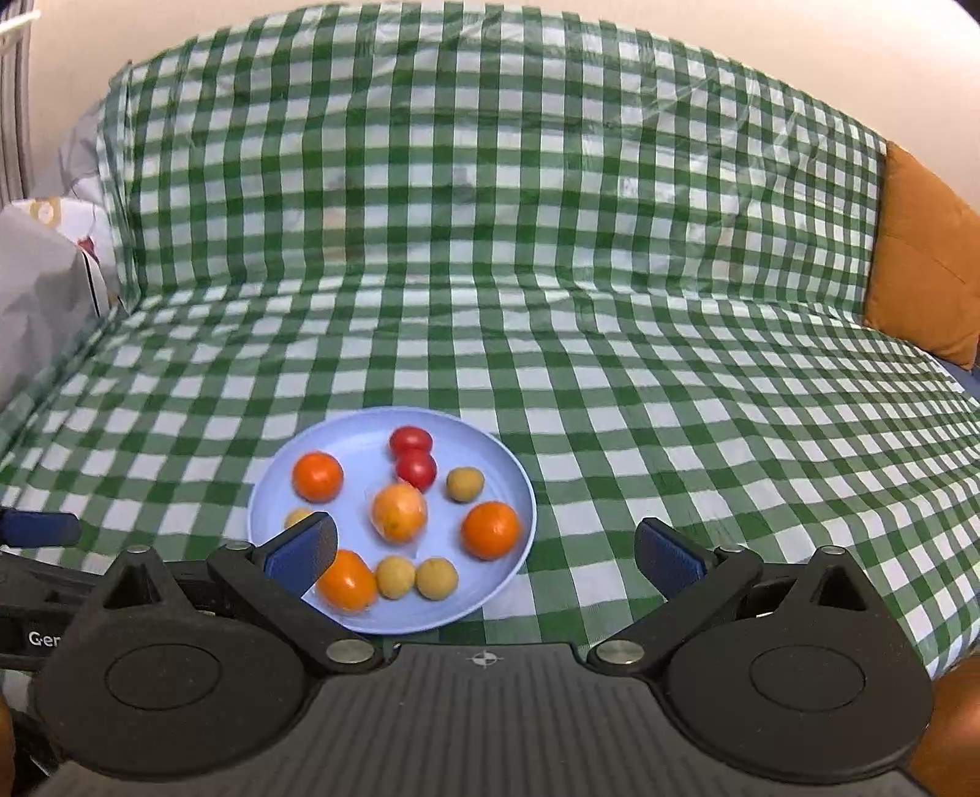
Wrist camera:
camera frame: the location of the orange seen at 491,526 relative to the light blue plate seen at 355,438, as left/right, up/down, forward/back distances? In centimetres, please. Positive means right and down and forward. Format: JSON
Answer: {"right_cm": 11.2, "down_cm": 5.0, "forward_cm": -8.6}
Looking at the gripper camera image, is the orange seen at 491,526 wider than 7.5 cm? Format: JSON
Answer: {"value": false}
